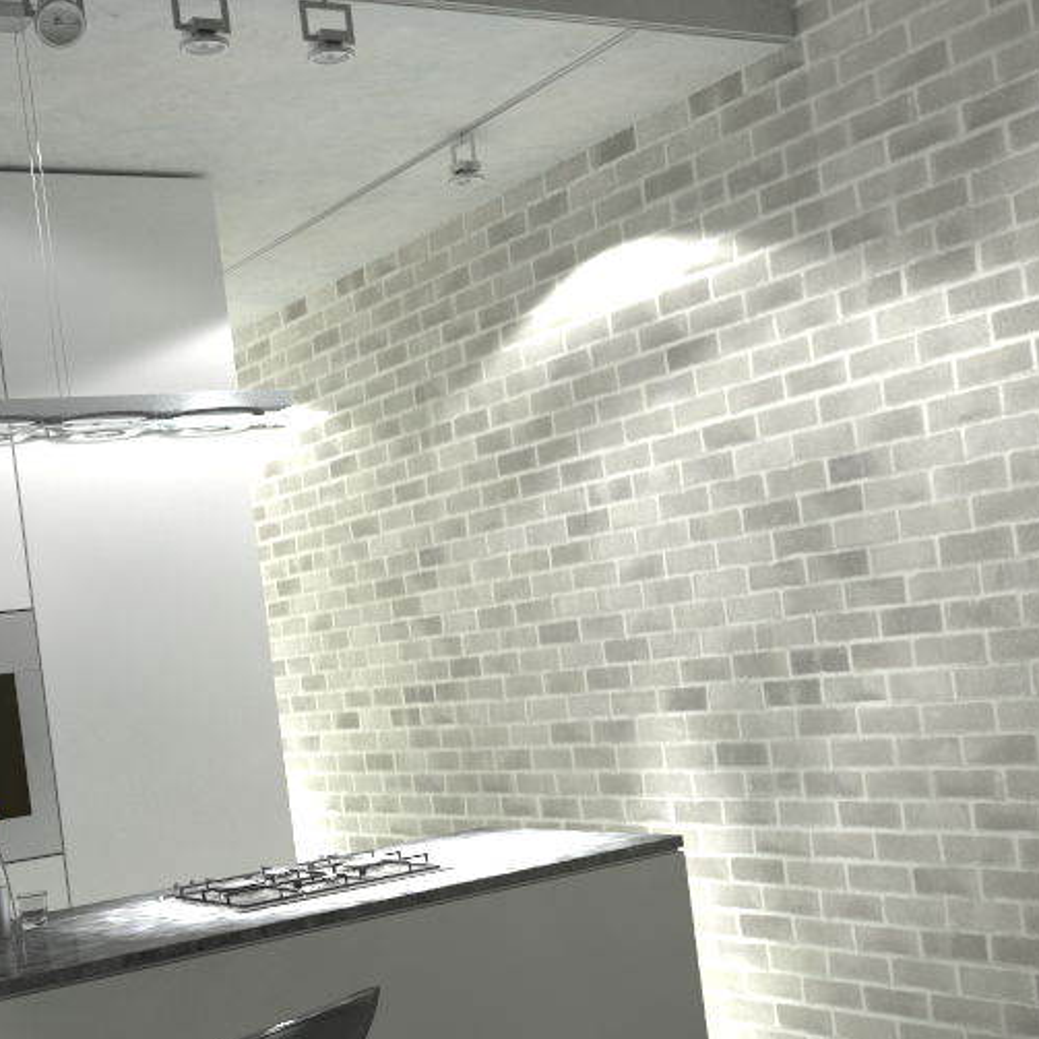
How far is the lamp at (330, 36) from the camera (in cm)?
424.0
